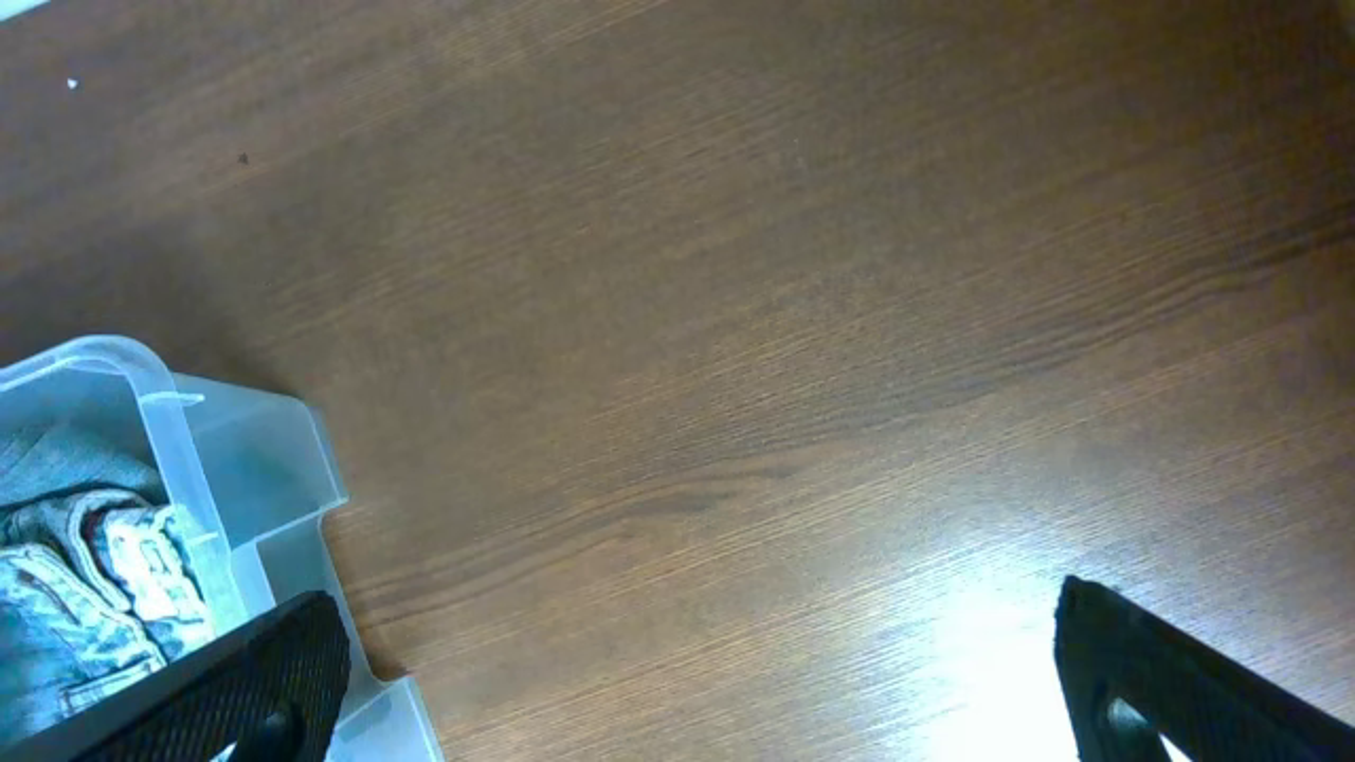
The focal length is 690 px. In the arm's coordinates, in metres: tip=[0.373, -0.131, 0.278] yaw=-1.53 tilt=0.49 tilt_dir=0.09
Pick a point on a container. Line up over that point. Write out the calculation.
Container: at (233, 441)
Going straight down, the gripper lands at: (686, 475)
Offset right in the image ≈ -0.192 m
Offset up in the image ≈ 0.019 m
Image right, in the arm's axes = (cos(yaw), sin(yaw)) = (cos(-1.53), sin(-1.53)) = (0.041, -0.999)
Image up, in the arm's axes = (-sin(yaw), cos(yaw)) = (0.999, 0.041)
Move = offset right × image right + offset up × image up = -0.192 × (0.041, -0.999) + 0.019 × (0.999, 0.041) = (0.011, 0.193) m
Goal = tip + move = (0.373, -0.131) + (0.011, 0.193) = (0.384, 0.062) m
Length of the move = √(0.011² + 0.193²) = 0.193 m
Already lined up (within 0.02 m)? 0.193 ≥ 0.02, so no
